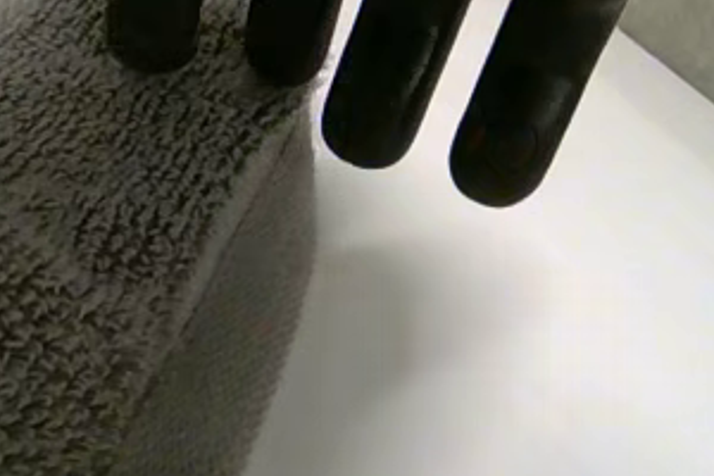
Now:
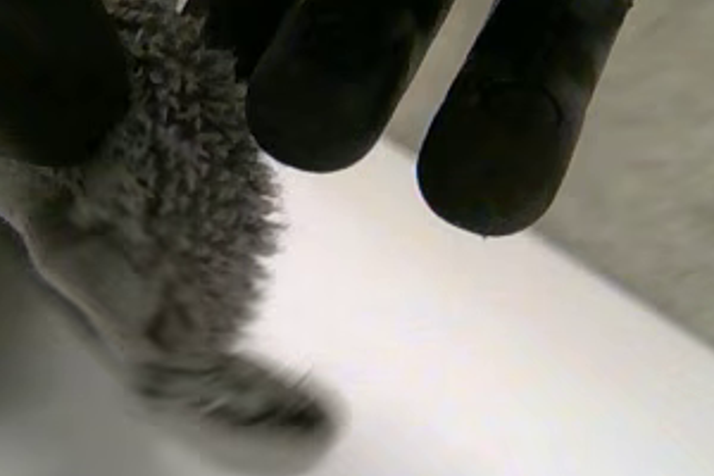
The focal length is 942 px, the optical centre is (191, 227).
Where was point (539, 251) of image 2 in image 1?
[704, 106]
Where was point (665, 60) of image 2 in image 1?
out of view
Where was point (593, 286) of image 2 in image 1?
out of view
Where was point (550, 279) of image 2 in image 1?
out of view
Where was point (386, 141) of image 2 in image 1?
out of view
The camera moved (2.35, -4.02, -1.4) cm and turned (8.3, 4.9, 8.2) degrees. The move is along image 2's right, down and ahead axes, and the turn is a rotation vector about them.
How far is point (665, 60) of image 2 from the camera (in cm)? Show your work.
In image 1: out of view, so can't triangulate
Depth by eye ≈ 52.1 cm
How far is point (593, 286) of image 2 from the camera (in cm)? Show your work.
In image 1: out of view, so can't triangulate
Depth by eye ≈ 52.9 cm
